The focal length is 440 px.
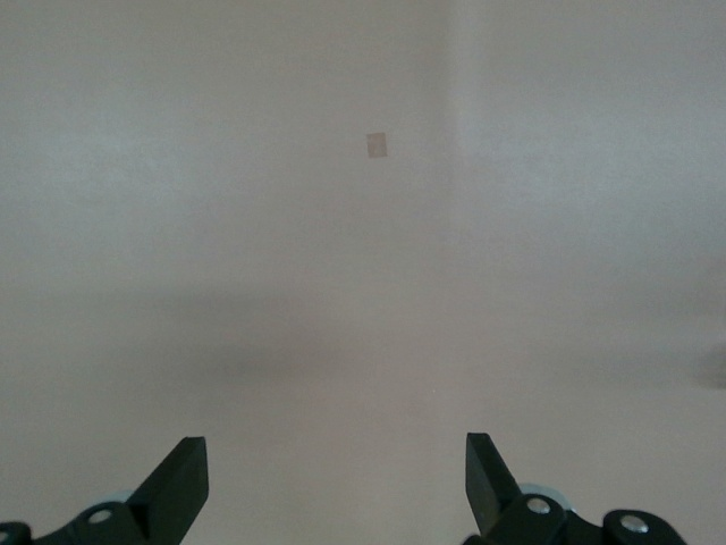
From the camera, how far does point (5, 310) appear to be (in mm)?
603

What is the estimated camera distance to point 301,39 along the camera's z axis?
21.23 inches

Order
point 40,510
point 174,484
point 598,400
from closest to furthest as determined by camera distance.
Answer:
point 174,484 → point 598,400 → point 40,510

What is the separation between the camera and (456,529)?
0.620 metres

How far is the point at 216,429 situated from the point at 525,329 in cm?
44.7

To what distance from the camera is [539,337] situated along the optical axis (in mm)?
578

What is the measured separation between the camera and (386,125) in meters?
0.550

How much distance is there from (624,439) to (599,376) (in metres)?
0.098

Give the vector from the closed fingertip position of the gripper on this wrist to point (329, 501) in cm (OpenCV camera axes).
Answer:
(-4.2, 25.6, 45.8)

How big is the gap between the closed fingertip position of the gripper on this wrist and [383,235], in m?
0.422

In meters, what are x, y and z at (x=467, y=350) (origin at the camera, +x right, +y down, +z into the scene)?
(0.135, 0.097, 0.584)

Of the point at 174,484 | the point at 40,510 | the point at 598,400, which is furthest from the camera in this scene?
the point at 40,510

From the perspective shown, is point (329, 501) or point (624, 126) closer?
point (624, 126)

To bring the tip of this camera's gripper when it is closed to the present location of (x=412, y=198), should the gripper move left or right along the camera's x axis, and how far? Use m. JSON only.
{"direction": "right", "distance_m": 0.069}

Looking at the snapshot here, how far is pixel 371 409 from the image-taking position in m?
0.601

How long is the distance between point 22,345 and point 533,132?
2.445 ft

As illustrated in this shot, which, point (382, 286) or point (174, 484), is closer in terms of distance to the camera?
point (174, 484)

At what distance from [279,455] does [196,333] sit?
20.7cm

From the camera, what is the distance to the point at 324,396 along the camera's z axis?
60.1 centimetres

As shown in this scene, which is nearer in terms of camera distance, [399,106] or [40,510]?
[399,106]

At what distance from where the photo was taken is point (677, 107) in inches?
20.93

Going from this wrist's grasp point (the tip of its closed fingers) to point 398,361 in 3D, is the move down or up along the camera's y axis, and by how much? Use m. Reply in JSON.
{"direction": "down", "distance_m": 0.051}

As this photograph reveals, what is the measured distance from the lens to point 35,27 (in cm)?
55.0

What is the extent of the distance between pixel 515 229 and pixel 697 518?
47.6cm

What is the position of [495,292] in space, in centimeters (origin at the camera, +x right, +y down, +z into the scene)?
(16.7, 1.9, 57.3)

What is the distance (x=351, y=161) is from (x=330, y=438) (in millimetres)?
375

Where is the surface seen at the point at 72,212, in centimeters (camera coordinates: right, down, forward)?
(-39.3, -8.6, 58.1)
